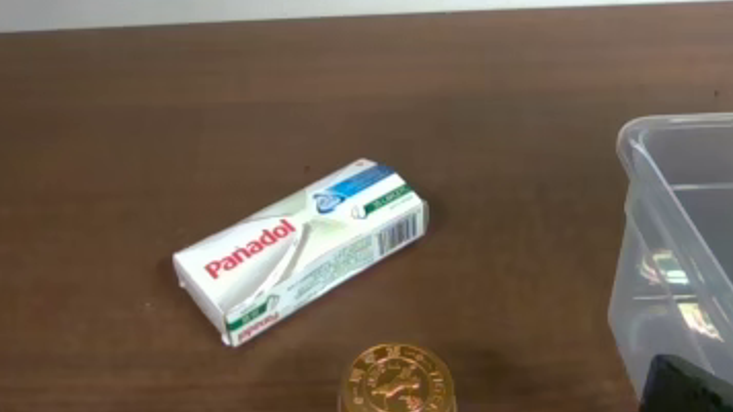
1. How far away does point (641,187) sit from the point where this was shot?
25.0 cm
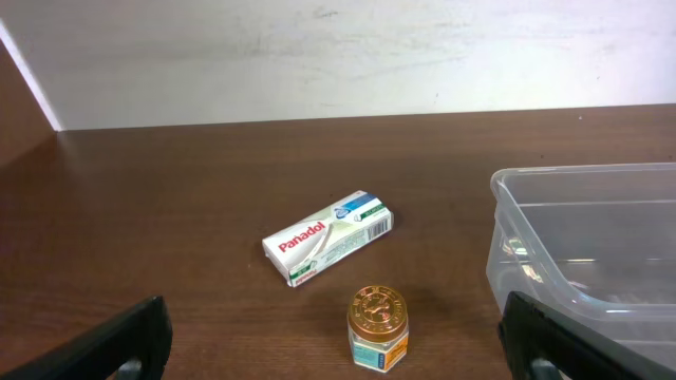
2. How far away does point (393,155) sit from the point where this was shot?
49.7 cm
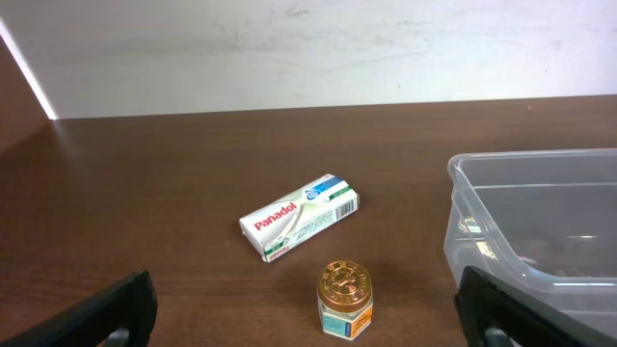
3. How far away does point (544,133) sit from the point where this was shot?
48.6 cm
